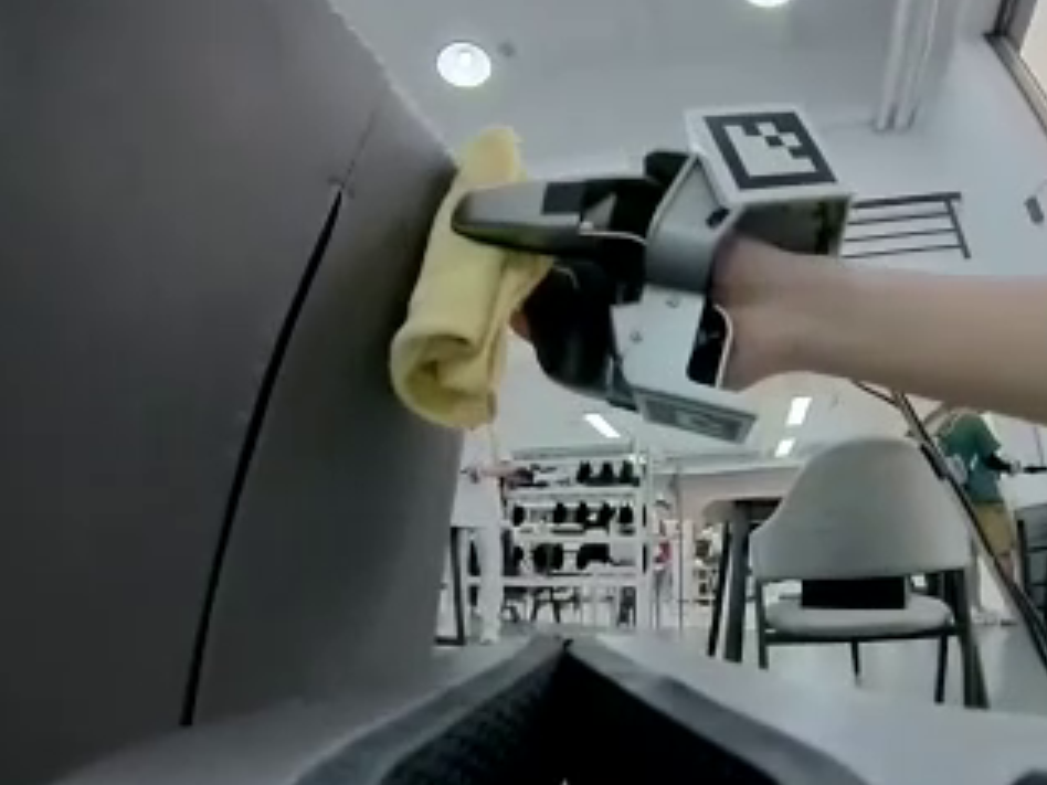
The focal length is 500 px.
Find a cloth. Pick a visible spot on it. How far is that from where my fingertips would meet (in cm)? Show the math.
Where the fingertips would meet: at (596, 628), depth ≈ 11.0 cm
Cloth: at (452, 339), depth ≈ 24.2 cm
Ahead = object depth - fingertip depth = 24.2 - 11.0 = 13.2 cm
Right of the fingertips ≈ -6.2 cm
Down from the fingertips ≈ -8.3 cm
Distance = sqrt(ahead^2 + right^2 + down^2) = sqrt(13.2^2 + (-6.2)^2 + (-8.3)^2) = 16.8 cm
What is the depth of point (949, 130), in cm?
383.1
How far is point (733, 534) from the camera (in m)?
1.292
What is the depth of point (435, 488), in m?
0.315
